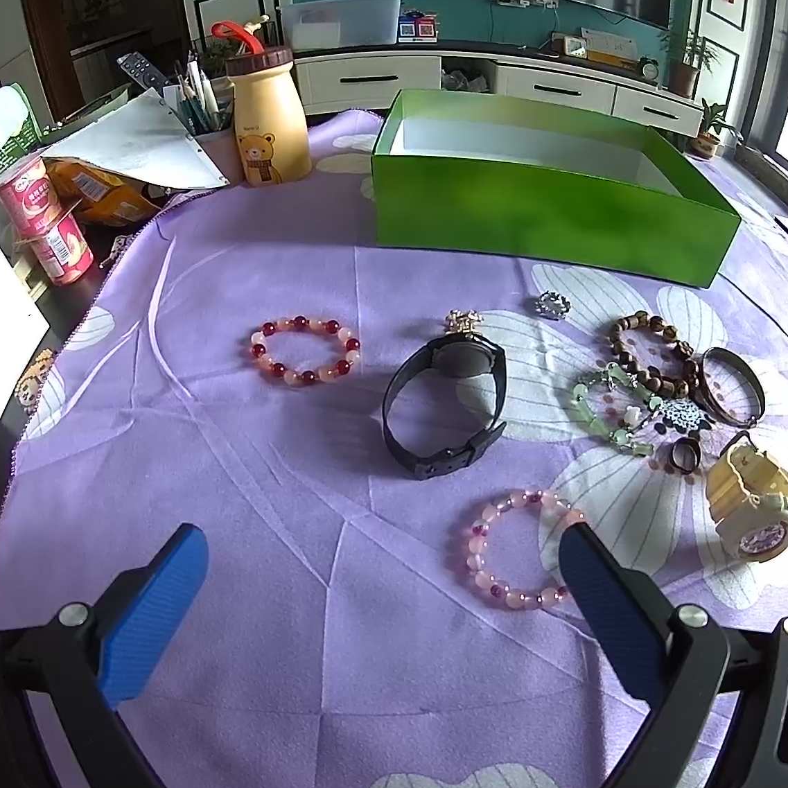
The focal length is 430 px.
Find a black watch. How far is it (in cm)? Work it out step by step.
Location: (464, 353)
Edges: (444, 335), (444, 474)
Apparent size = 474 - 335 = 139 px
True size ~ 6.6 cm
Depth = focal length * true size / apparent size = 430 * 6.6 / 139 = 20.4 cm
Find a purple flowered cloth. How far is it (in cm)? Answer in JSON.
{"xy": [341, 701], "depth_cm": 13.4}
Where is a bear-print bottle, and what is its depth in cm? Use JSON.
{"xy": [272, 132], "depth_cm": 32.4}
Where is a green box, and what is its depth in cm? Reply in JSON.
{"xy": [472, 172], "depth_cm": 23.3}
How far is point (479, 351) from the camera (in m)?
0.201
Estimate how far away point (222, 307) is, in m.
0.262
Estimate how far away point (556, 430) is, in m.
0.200
